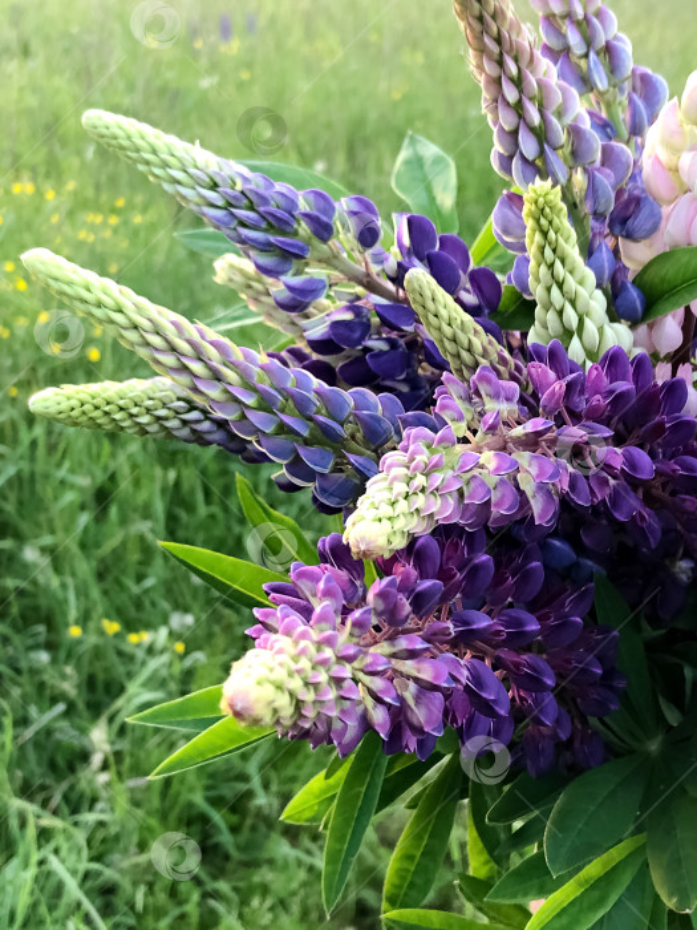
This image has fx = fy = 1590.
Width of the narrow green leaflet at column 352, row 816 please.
1.5cm, roughly.

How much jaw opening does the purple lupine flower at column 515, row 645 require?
My estimate is 6.7cm.

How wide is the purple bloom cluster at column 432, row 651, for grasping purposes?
7.9cm wide.

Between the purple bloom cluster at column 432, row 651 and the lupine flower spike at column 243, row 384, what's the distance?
Around 11.6cm, point to point.

